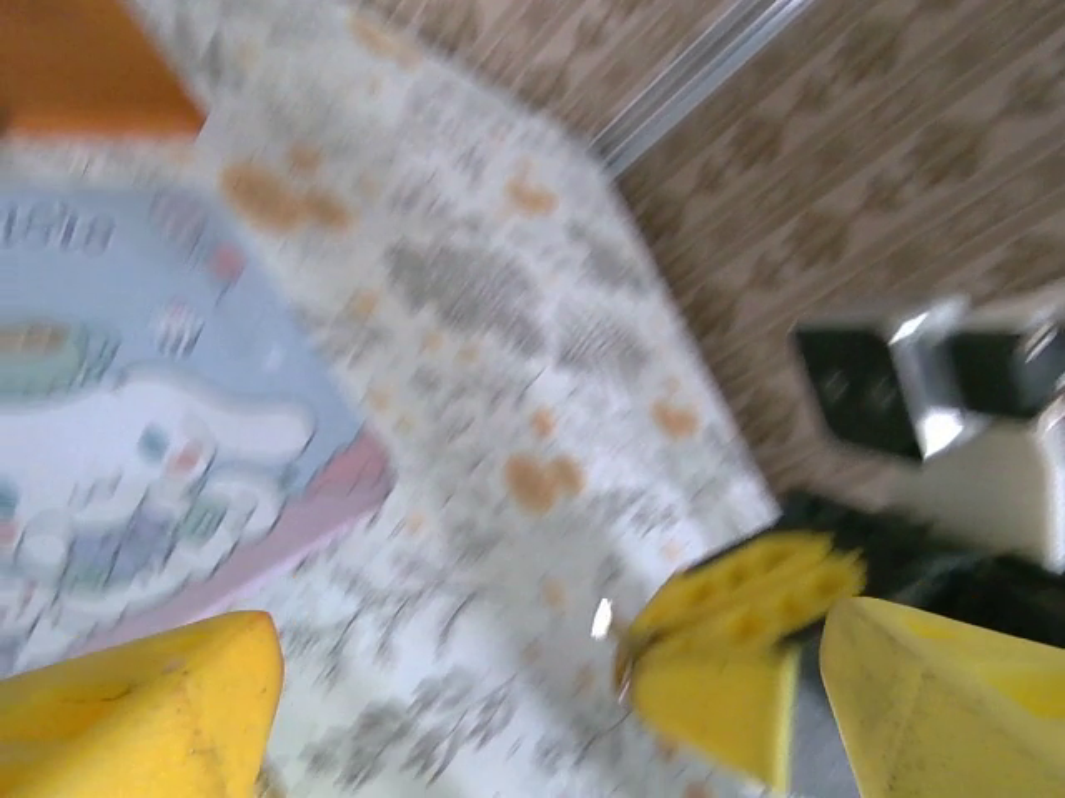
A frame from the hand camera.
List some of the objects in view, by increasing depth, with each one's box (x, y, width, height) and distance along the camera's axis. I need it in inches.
- light blue cartoon box: [0, 188, 391, 449]; 6.8 in
- orange object: [0, 0, 203, 135]; 11.1 in

